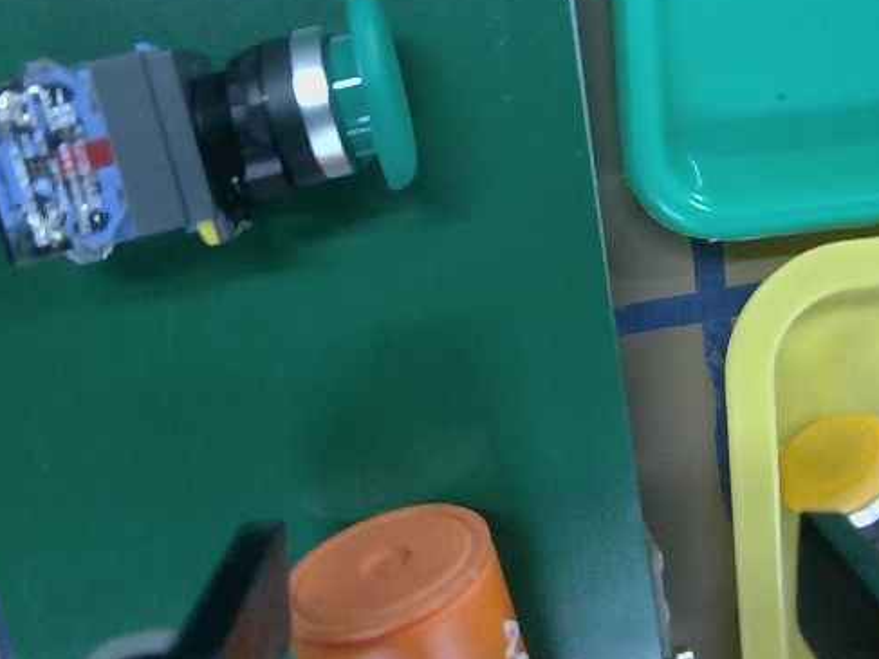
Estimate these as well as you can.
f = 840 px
Input: Shift needed to aim at the orange cylinder at (408, 594), excluding any forward motion, in centimetres?
Output: 2.4 cm to the left, 1.0 cm down.
Input: depth from camera for the orange cylinder at (408, 594)
(Unit: centimetres)
Output: 15.7 cm.
